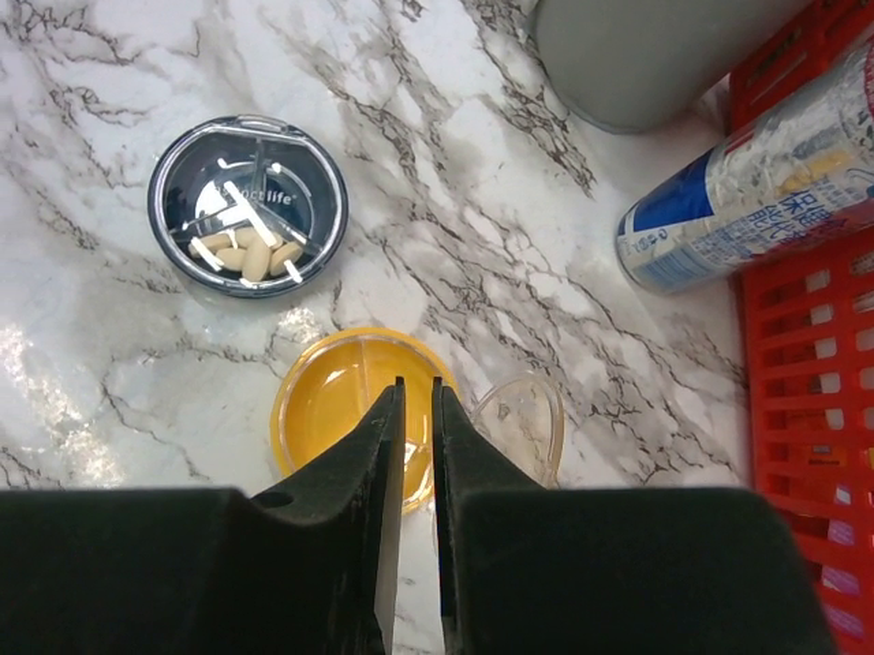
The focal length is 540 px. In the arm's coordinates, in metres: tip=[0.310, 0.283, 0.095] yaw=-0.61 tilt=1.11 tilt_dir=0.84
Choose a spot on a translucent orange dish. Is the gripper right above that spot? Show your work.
Translucent orange dish: pixel (337, 378)
Where the gripper would land: (379, 419)
Gap right in the picture: about -0.018 m
Gap up in the picture: about 0.017 m
Picture right, in the arm's axes = (cos(yaw), sin(yaw)) = (cos(-0.61), sin(-0.61)) = (0.820, -0.573)
Picture up, in the arm's axes = (-sin(yaw), cos(yaw)) = (0.573, 0.820)
Move = gap right * picture right + gap up * picture up = -0.018 * (0.820, -0.573) + 0.017 * (0.573, 0.820) = (-0.005, 0.024) m
Goal = tip + move = (0.310, 0.283) + (-0.005, 0.024) = (0.305, 0.307) m
Distance to move = sqrt((-0.005)^2 + 0.024^2) = 0.025 m
Lined up (within 0.02 m)? 0.025 >= 0.02, so no
